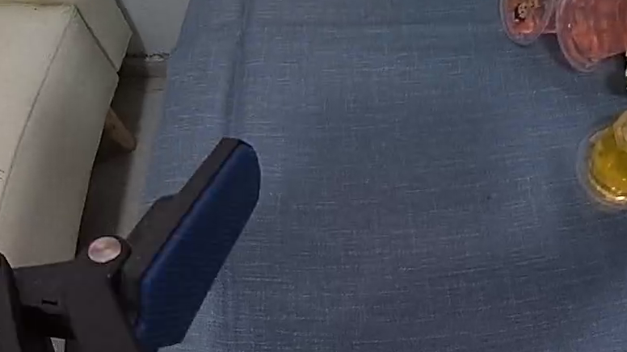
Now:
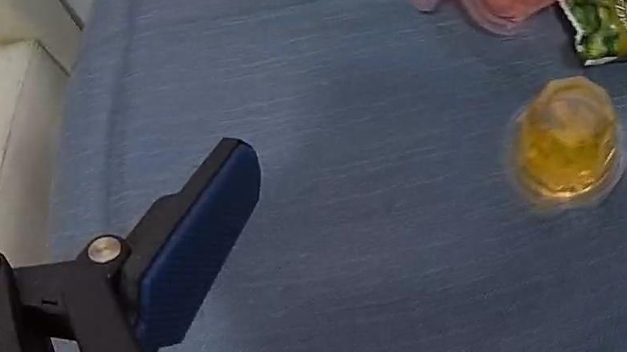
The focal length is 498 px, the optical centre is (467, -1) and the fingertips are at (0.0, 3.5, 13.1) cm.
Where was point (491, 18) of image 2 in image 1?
[577, 57]
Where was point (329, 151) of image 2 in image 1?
[433, 149]
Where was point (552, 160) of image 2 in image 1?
[616, 171]
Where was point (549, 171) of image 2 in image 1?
[612, 179]
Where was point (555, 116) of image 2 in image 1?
[625, 137]
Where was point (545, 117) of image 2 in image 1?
[618, 138]
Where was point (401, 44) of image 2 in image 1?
[498, 68]
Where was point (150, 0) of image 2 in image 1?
out of view
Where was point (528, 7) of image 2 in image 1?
[603, 52]
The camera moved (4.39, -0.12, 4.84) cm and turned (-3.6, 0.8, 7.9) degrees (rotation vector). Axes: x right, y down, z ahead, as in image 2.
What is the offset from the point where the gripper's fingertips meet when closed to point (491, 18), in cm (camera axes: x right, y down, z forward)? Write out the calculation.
Match in image 1: (577, 57)
Lens distortion: small
With the camera's turn undone = (577, 57) rotated by (3.6, -0.8, -7.9) degrees = (574, 10)
Shift in x = 574 - 491 = 83 px
Pixels from centre = 574 - 467 = 107 px
Depth = (focal length × move right - pixels from centre × move ahead) / shift = (498 × 4.39 - 107 × 4.84) / 83 = (2186.22 - 517.88) / 83 = 1668.34 / 83 = 20.1 cm
Right of the camera = (x - centre x) × depth / focal length = (491 - 467) × 20.1 / 498 = 1.0 cm
Down from the camera = (y - centre y) × depth / focal length = (18 - (-1)) × 20.1 / 498 = 0.8 cm
Offset = (right, down, depth) - fingertips = (1.0, 0.8, 20.1) - (0.0, 3.5, 13.1) = (1.0, -2.7, 7.0) cm
Between the fingers? no
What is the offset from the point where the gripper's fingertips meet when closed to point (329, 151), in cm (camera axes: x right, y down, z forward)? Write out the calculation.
Match in image 1: (433, 149)
Lens distortion: too large to triangulate
Depth ≈ 17.6 cm
Right of the camera ≈ -5.2 cm
Down from the camera ≈ 5.7 cm
Offset = (right, down, depth) - fingertips = (-5.2, 5.7, 17.6) - (0.0, 3.5, 13.1) = (-5.2, 2.2, 4.5) cm
Between the fingers? no
